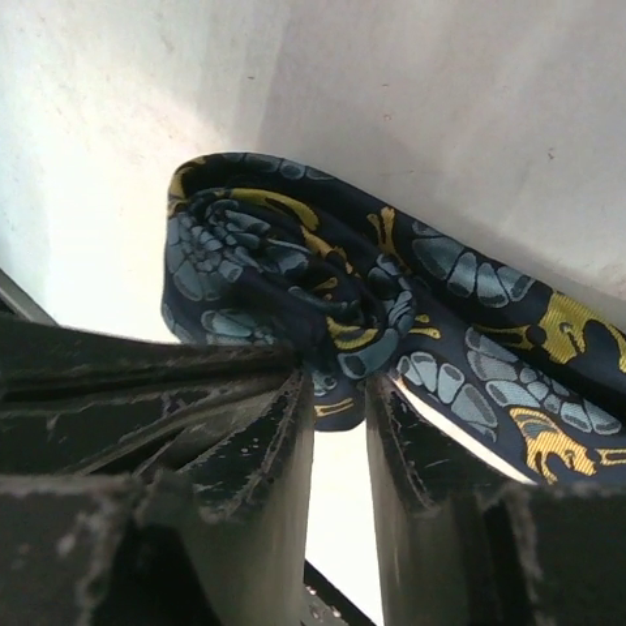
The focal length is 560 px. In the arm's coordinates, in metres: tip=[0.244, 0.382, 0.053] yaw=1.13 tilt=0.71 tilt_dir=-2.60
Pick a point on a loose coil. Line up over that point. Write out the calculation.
Loose coil: at (278, 261)
Where the gripper would land: (337, 381)
Error right in the picture ≈ -0.027 m
Error up in the picture ≈ 0.024 m
Picture right, in the arm's axes = (cos(yaw), sin(yaw)) = (cos(1.13), sin(1.13)) = (0.427, 0.904)
Picture up, in the arm's axes = (-sin(yaw), cos(yaw)) = (-0.904, 0.427)
Move = error right × picture right + error up × picture up = -0.027 × (0.427, 0.904) + 0.024 × (-0.904, 0.427) = (-0.033, -0.014) m
Target = tip + move = (0.244, 0.382) + (-0.033, -0.014) = (0.211, 0.368) m
Length of the move = √((-0.033)² + (-0.014)²) = 0.036 m
Lined up already (within 0.02 m)? 0.036 ≥ 0.02, so no
